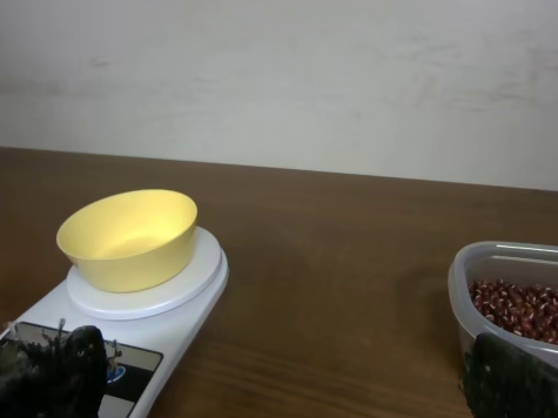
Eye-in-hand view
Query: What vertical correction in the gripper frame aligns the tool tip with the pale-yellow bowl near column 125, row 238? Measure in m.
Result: 0.116 metres down
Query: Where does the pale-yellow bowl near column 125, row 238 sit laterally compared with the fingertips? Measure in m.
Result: 0.171 metres left
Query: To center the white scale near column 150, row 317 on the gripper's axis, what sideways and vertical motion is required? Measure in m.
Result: 0.118 metres left, 0.143 metres down
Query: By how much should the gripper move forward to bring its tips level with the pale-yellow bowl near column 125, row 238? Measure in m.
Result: 0.268 metres
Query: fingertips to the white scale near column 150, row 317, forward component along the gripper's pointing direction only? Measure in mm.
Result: 180 millimetres
